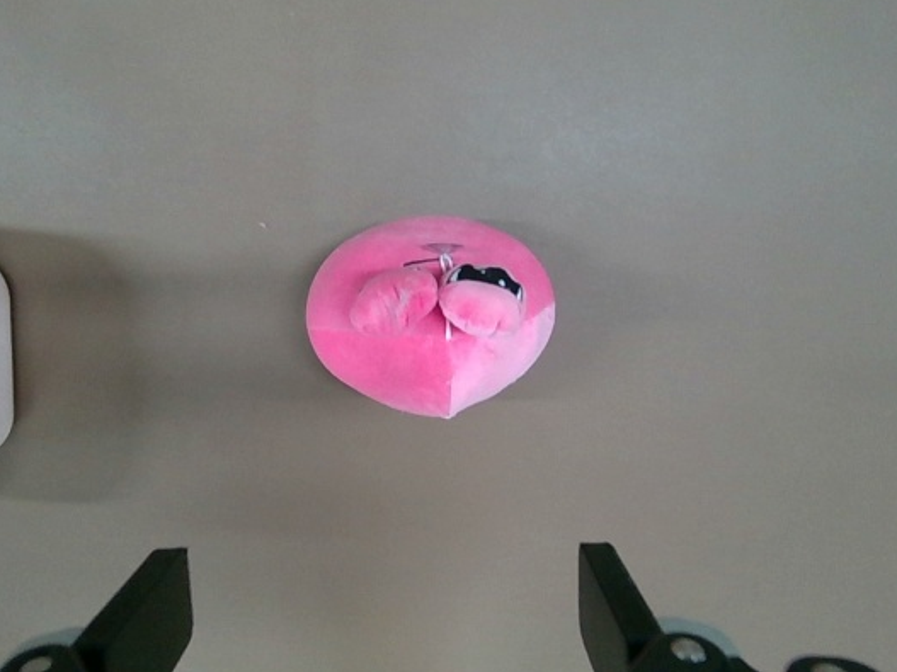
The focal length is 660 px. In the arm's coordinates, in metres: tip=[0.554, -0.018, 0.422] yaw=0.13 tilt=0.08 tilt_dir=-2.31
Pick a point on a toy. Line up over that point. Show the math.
Toy: pixel (431, 310)
Going straight down, the gripper lands at: (434, 340)
Offset right in the image ~ 0.000 m
Offset up in the image ~ 0.023 m
Image right, in the arm's axes = (cos(yaw), sin(yaw)) = (cos(0.13), sin(0.13)) = (0.992, 0.130)
Image up, in the arm's axes = (-sin(yaw), cos(yaw)) = (-0.130, 0.992)
Move = offset right * image right + offset up * image up = 0.000 * (0.992, 0.130) + 0.023 * (-0.130, 0.992) = (-0.003, 0.023) m
Goal = tip + move = (0.554, -0.018) + (-0.003, 0.023) = (0.551, 0.005) m
Length of the move = sqrt((-0.003)**2 + 0.023**2) = 0.023 m
Already lined up (within 0.02 m)? 0.023 >= 0.02, so no
